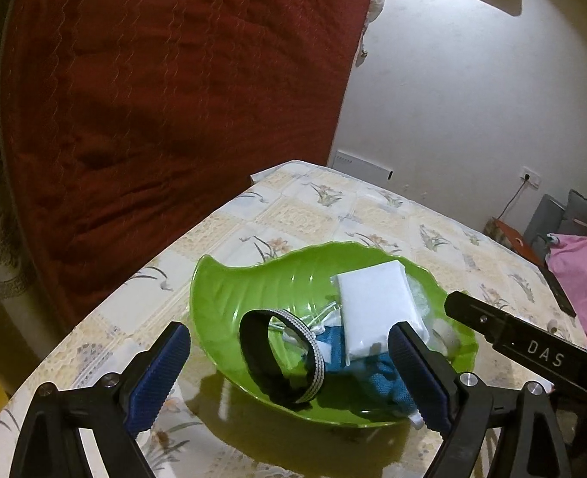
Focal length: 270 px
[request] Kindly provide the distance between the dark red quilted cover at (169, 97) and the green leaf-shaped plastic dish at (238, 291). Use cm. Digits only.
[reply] 39.1
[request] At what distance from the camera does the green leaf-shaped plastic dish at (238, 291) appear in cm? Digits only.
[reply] 21.3
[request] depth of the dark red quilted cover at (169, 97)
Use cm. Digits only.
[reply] 39.2
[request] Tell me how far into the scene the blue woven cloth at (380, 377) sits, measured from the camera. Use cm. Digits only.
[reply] 13.6
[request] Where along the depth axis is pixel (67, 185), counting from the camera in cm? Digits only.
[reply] 28.2
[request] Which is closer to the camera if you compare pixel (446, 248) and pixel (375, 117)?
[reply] pixel (446, 248)
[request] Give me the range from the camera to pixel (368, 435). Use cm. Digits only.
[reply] 14.6
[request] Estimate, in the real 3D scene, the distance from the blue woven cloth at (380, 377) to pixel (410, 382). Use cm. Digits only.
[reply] 5.8
